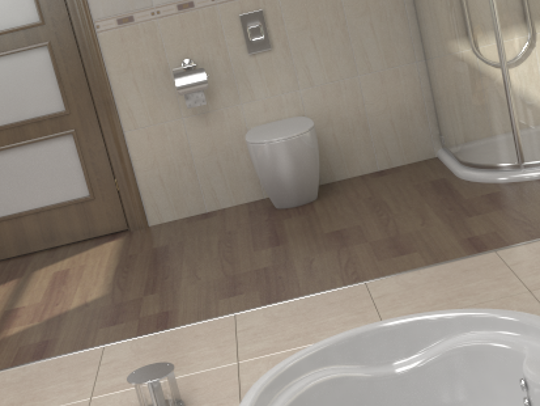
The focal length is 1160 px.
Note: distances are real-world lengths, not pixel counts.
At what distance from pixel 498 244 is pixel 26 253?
2.66 m

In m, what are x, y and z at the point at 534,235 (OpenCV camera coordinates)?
(1.01, 0.12, 4.38)

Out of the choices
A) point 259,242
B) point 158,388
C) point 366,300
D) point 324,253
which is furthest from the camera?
point 259,242

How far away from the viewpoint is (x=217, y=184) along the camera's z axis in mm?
5938

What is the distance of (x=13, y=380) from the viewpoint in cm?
419

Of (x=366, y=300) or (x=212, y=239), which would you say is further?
(x=212, y=239)

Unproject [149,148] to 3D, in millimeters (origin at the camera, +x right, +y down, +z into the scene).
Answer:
(-606, -273, 5881)

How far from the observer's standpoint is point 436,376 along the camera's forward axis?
377cm

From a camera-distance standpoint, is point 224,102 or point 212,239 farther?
point 224,102

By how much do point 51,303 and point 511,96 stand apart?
220 centimetres

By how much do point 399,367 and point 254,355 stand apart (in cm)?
48

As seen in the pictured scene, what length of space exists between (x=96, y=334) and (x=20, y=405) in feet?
1.96

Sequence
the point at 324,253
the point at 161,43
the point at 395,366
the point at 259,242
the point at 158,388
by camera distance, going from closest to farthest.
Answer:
the point at 158,388, the point at 395,366, the point at 324,253, the point at 259,242, the point at 161,43

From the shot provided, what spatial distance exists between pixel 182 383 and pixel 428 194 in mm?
1935

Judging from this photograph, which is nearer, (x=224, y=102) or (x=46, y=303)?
(x=46, y=303)

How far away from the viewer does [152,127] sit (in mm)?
5856

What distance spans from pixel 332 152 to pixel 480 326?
2347 mm

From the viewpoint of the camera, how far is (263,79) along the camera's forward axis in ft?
19.1

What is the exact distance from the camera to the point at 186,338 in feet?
13.7

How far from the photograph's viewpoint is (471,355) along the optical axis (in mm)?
3699

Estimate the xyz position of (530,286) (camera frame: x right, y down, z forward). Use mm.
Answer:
(876, 280, 3874)

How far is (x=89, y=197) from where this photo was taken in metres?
5.93

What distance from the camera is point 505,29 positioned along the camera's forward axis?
5.01 metres
